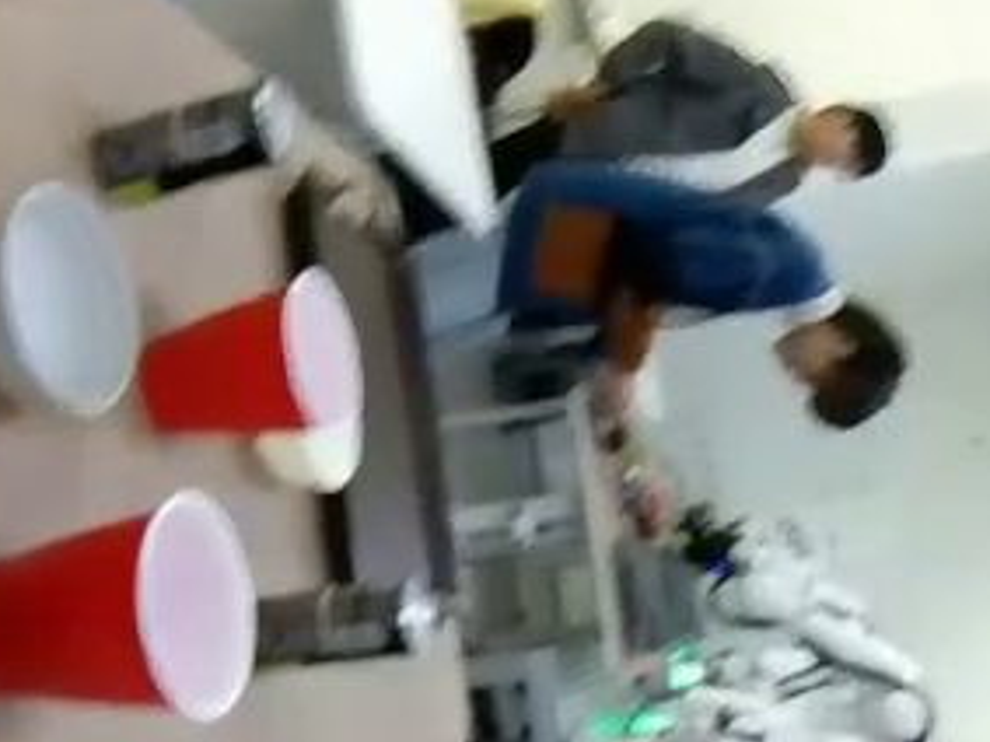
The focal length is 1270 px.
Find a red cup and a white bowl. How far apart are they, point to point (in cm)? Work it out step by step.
Red cup: at (264, 365), depth ≈ 72.0 cm
White bowl: at (54, 320), depth ≈ 62.9 cm
Gap in the image plane ≈ 10.1 cm
Depth gap = 72.0 − 62.9 = 9.1 cm
Total distance = √(gap in the image plane² + depth gap²) = √(10.1² + 9.1²) = 13.6 cm
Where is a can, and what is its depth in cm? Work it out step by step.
Location: (194, 145)
Edges: (94, 175), (302, 112)
Size in pixels = √((302 − 94)² + (175 − 112)²) = 217 px
Actual size ≈ 12.8 cm
Distance from the camera = focal length × actual size / size in pixels = 1270 × 12.8 / 217 = 74.9 cm
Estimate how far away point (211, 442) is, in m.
0.820
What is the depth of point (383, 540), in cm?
109.5
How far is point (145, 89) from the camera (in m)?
0.805
